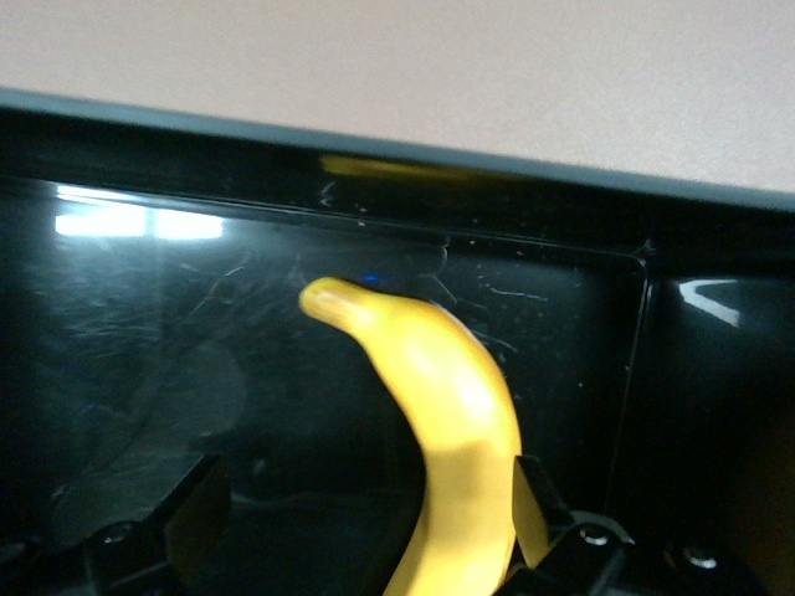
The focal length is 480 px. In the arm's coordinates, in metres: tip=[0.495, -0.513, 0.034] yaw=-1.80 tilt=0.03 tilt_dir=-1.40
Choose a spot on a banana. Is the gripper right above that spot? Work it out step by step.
Banana: at (454, 435)
Going straight down, the gripper lands at: (374, 446)
Offset right in the image: about 0.027 m
Offset up in the image: about 0.019 m
Image right, in the arm's axes = (cos(yaw), sin(yaw)) = (cos(-1.80), sin(-1.80)) = (-0.227, -0.974)
Image up, in the arm's axes = (-sin(yaw), cos(yaw)) = (0.974, -0.227)
Move = offset right * image right + offset up * image up = 0.027 * (-0.227, -0.974) + 0.019 * (0.974, -0.227) = (0.012, -0.031) m
Target = tip + move = (0.495, -0.513) + (0.012, -0.031) = (0.507, -0.544) m
Distance to move = sqrt(0.012^2 + (-0.031)^2) = 0.033 m
Lined up (within 0.02 m)? 0.033 >= 0.02, so no
